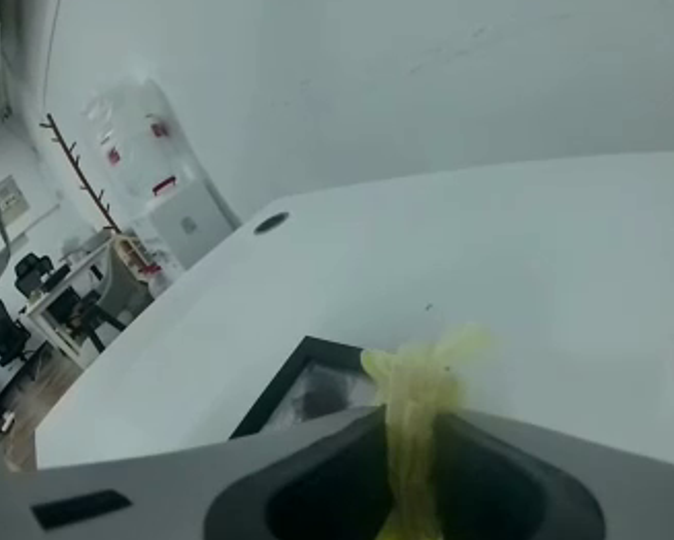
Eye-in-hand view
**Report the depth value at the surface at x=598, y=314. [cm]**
14.2 centimeters.

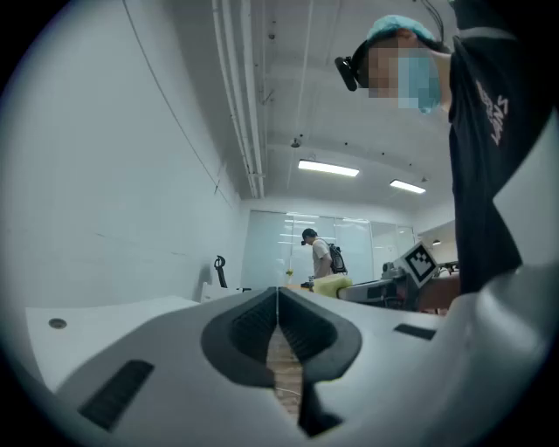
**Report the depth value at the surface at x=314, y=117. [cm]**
209.5 centimeters.

